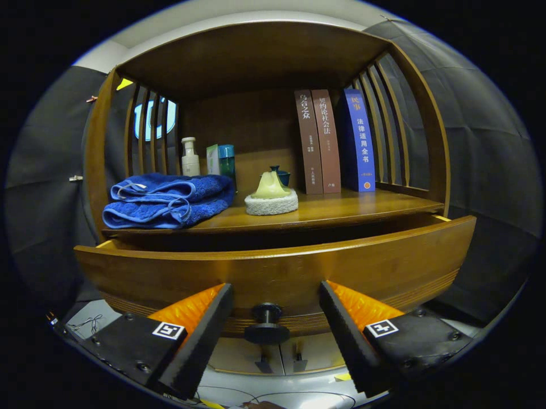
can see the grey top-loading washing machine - no
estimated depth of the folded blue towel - 20.4 cm
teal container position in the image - [226, 160]
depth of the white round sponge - 22.6 cm
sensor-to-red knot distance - not in this picture
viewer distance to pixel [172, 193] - 21.6 cm
